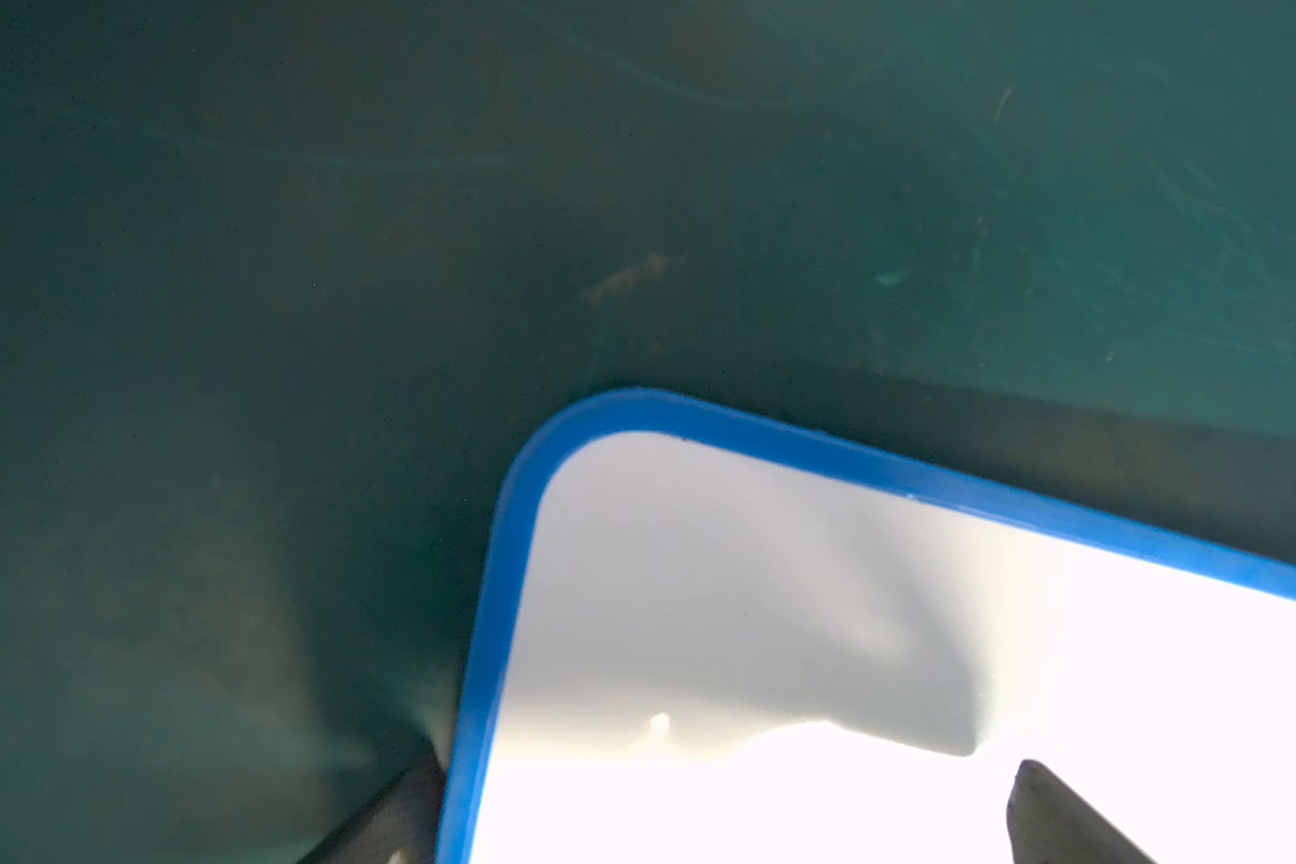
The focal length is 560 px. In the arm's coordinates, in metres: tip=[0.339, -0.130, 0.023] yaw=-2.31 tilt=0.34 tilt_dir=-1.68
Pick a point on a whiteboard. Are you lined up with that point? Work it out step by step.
Whiteboard: at (793, 630)
Where the gripper would land: (725, 764)
Error right in the picture ≈ 0.012 m
Error up in the picture ≈ 0.021 m
Picture right, in the arm's axes = (cos(yaw), sin(yaw)) = (cos(-2.31), sin(-2.31)) = (-0.674, -0.739)
Picture up, in the arm's axes = (-sin(yaw), cos(yaw)) = (0.739, -0.674)
Move = error right * picture right + error up * picture up = 0.012 * (-0.674, -0.739) + 0.021 * (0.739, -0.674) = (0.007, -0.023) m
Goal = tip + move = (0.339, -0.130) + (0.007, -0.023) = (0.346, -0.153) m
Length of the move = sqrt(0.007^2 + (-0.023)^2) = 0.024 m
Lined up (within 0.02 m)? 0.024 >= 0.02, so no
